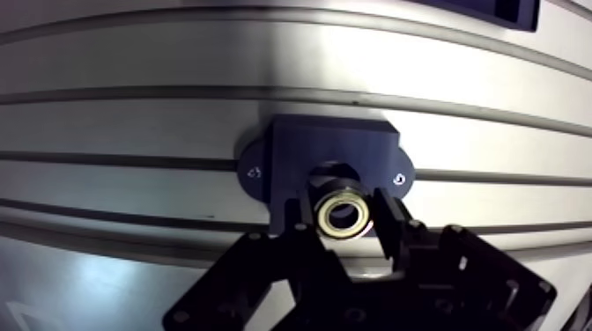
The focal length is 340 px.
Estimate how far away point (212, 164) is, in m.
0.23
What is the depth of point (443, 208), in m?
0.24
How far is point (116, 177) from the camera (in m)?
0.23
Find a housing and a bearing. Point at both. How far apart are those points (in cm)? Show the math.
Housing: pixel (335, 145), depth ≈ 19.4 cm
Bearing: pixel (330, 216), depth ≈ 18.0 cm
Gap across the image ≈ 3.9 cm
Depth gap = 19.4 − 18.0 = 1.4 cm
Straight-line distance = √(gap across the image² + depth gap²) = √(3.9² + 1.4²) = 4.1 cm
